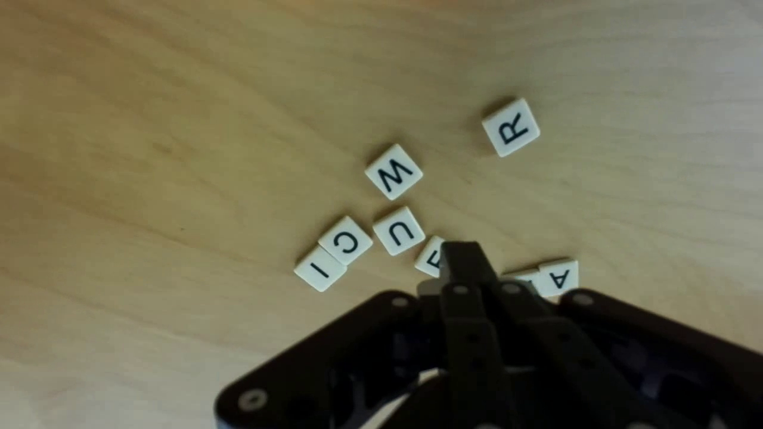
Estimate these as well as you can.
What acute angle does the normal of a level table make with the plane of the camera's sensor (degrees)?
Approximately 65°

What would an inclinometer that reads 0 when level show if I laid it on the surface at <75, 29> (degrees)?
Approximately 0°

